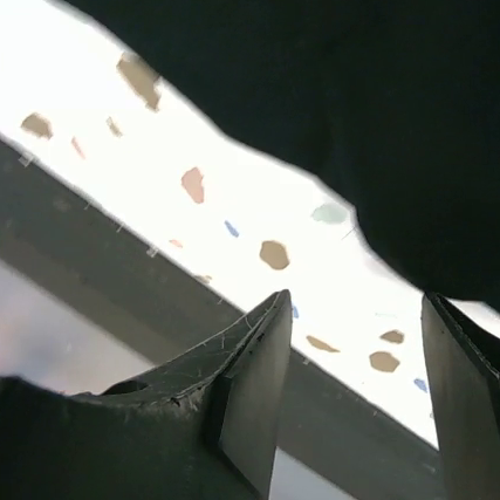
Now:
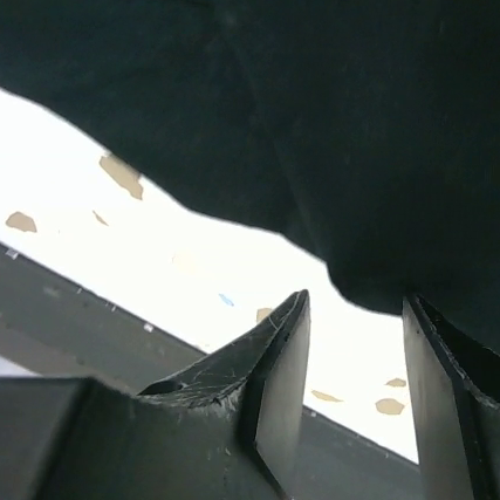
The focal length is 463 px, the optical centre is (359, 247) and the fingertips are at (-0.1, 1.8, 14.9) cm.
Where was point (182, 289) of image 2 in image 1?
[189, 214]
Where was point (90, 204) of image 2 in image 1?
[105, 111]
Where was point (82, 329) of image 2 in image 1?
[87, 247]
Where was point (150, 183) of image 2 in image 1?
[175, 96]
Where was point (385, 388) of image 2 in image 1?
[380, 341]
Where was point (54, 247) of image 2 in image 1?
[66, 157]
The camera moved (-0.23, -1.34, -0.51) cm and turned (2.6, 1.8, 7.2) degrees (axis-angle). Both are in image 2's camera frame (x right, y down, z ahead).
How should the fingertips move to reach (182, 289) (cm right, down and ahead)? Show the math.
In image 1: (189, 214)
Lens distortion: small
Corrected for the turn = (189, 214) rotated by (-2.6, -1.8, -7.2) degrees = (171, 257)
Disparity in y = 257 - 289 = -32 px
Pixels from centre = 257 - 247 = 10 px
Depth = (focal length · move down - pixels from centre · move ahead) / disparity = (463 · (-1.34) - 10 · (-0.51)) / (-32) = (-620.42 - (-5.1)) / (-32) = -615.32 / (-32) = 19.2 cm
Right of the camera = (x - centre x) · depth / focal length = (182 - 359) · 19.2 / 463 = -7.3 cm
Down from the camera = (y - centre y) · depth / focal length = (289 - 247) · 19.2 / 463 = 1.7 cm
Offset = (right, down, depth) - fingertips = (-7.3, 1.7, 19.2) - (-0.1, 1.8, 14.9) = (-7.2, -0.1, 4.3) cm
If I closed now, would that point be between the fingertips? no
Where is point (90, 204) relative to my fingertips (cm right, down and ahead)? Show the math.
In image 1: (105, 111)
Lens distortion: small
Corrected for the turn = (105, 111) rotated by (-2.6, -1.8, -7.2) degrees = (75, 165)
Disparity in y = 165 - 204 = -39 px
Pixels from centre = 165 - 247 = -82 px
Depth = (focal length · move down - pixels from centre · move ahead) / disparity = (463 · (-1.34) - (-82) · (-0.51)) / (-39) = (-620.42 - 41.82) / (-39) = -662.24 / (-39) = 17.0 cm
Right of the camera = (x - centre x) · depth / focal length = (90 - 359) · 17.0 / 463 = -9.9 cm
Down from the camera = (y - centre y) · depth / focal length = (204 - 247) · 17.0 / 463 = -1.6 cm
Offset = (right, down, depth) - fingertips = (-9.9, -1.6, 17.0) - (-0.1, 1.8, 14.9) = (-9.8, -3.4, 2.1) cm
If I closed now, would that point be between the fingertips? no
